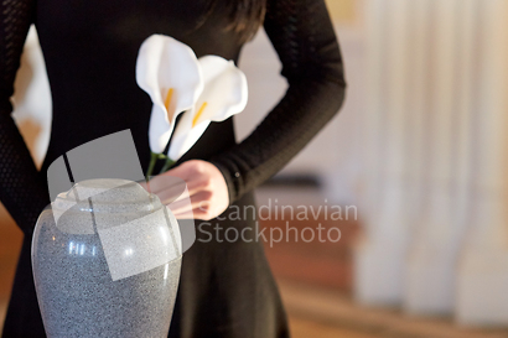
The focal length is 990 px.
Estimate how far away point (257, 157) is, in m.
1.606
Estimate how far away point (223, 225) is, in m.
1.716
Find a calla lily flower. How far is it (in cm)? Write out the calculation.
Pixel: (167, 84)
Opposite edges: (148, 173), (169, 37)
Apparent size = sqrt((169 - 148)^2 + (173 - 37)^2) = 138 px
Physical size: about 18.6 cm
Distance = focal length * physical size / apparent size = 990 * 18.6 / 138 = 133.4 cm
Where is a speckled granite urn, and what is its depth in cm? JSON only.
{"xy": [107, 284], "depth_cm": 122.4}
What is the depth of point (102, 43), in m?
1.643
